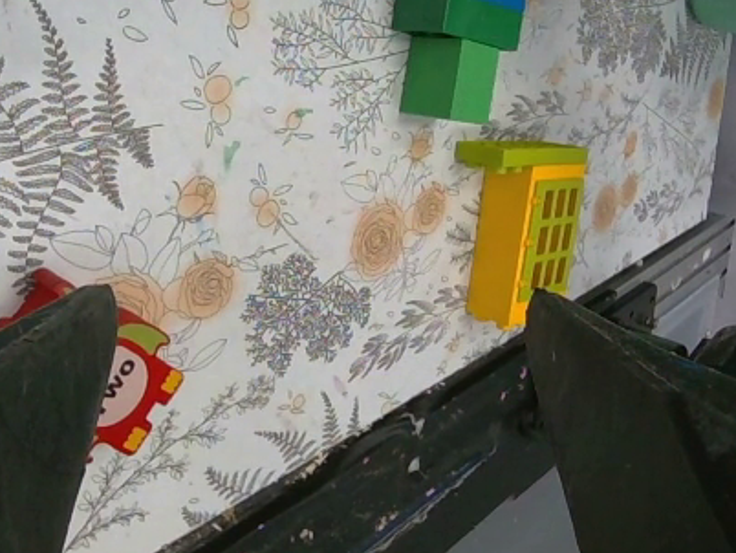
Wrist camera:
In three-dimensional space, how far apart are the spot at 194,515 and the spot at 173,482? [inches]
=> Roughly 1.0 inches
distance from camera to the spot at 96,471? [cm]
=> Roughly 28.4 centimeters
